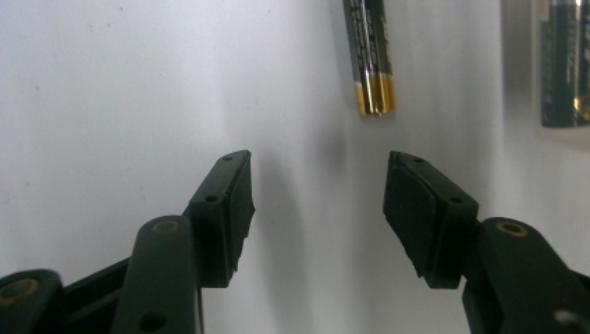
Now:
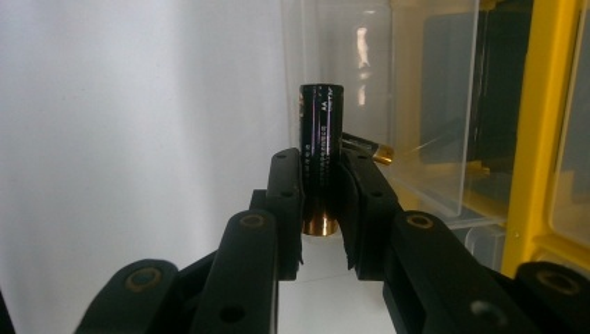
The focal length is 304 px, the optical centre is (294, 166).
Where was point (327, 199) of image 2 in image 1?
moved
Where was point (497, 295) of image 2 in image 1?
on the gripper
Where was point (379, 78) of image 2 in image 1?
out of view
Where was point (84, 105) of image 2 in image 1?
[126, 37]
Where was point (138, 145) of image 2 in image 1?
[220, 103]
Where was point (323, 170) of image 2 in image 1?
moved
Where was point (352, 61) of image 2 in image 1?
out of view
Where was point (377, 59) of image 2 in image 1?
out of view
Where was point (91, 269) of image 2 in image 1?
hidden
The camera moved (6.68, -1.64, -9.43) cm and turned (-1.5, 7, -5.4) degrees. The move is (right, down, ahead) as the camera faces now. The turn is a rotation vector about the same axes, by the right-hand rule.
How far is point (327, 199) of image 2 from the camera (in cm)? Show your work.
Match in image 1: it moved, so can't triangulate
Depth by eye ~ 10.5 cm
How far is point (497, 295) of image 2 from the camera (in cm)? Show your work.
Match in image 1: it moves with the camera, so can't triangulate
Depth by eye ~ 5.0 cm
